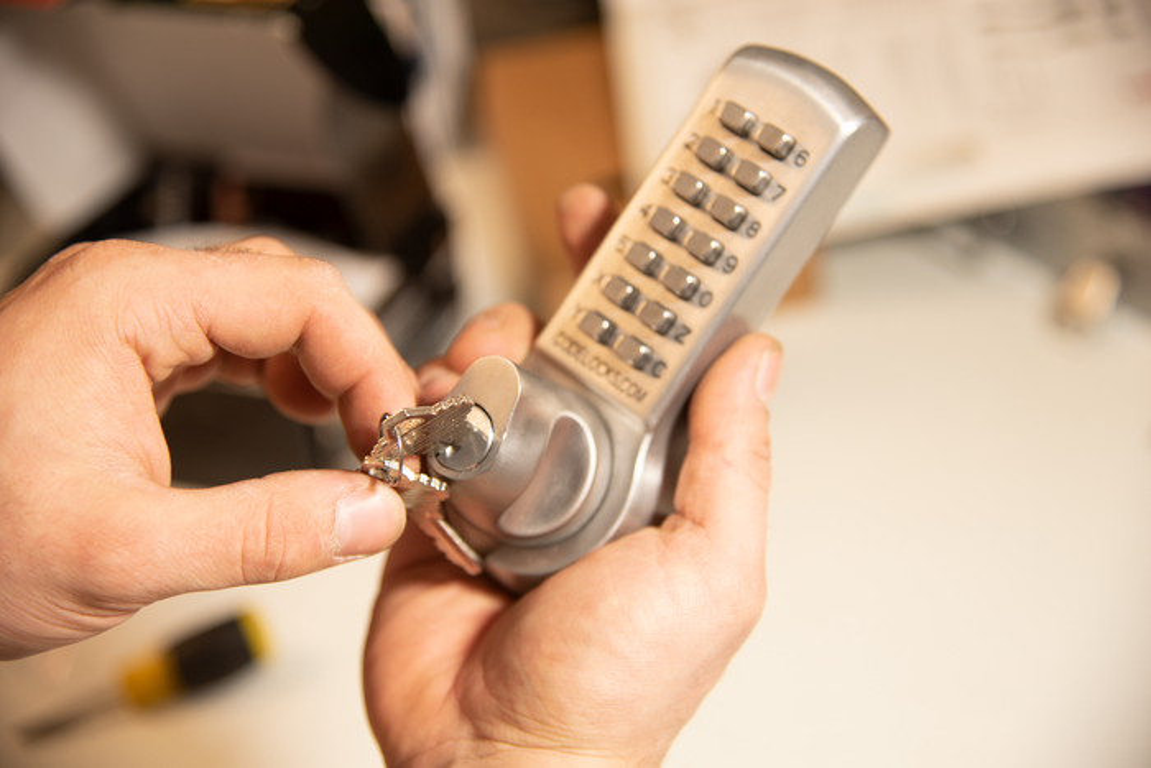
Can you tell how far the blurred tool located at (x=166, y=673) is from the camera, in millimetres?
302 millimetres

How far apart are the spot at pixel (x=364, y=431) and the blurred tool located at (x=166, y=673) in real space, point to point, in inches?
5.2 inches

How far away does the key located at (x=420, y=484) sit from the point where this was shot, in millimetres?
213 millimetres

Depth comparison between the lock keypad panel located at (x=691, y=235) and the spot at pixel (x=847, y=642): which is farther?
The spot at pixel (x=847, y=642)

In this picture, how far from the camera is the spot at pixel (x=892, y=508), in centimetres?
32.5 centimetres

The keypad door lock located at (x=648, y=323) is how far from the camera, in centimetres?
23.9 centimetres

